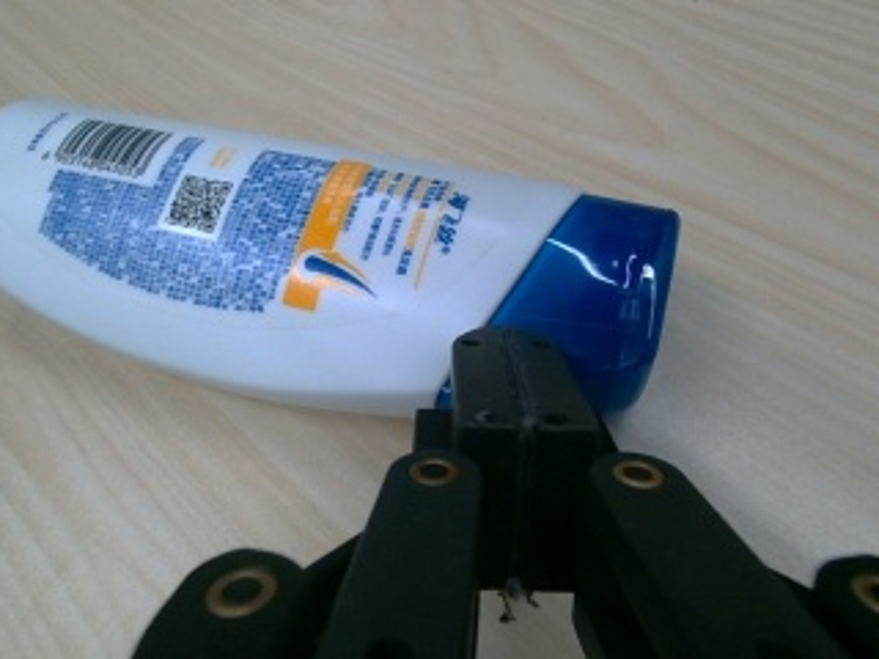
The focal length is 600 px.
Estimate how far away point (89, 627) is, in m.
0.12
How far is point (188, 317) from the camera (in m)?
0.12
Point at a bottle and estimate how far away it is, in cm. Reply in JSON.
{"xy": [281, 267], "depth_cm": 12.0}
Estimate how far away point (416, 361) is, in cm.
11.5
